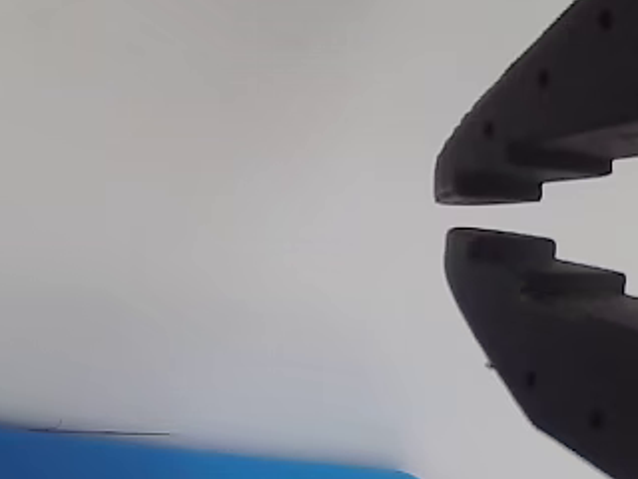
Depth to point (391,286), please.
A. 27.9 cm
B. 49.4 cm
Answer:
A. 27.9 cm
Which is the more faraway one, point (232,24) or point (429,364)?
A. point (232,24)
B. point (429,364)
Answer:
B. point (429,364)
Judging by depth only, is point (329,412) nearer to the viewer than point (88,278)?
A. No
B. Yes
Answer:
A. No
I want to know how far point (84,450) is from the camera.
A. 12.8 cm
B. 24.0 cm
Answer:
B. 24.0 cm
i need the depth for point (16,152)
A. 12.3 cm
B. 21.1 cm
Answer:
B. 21.1 cm
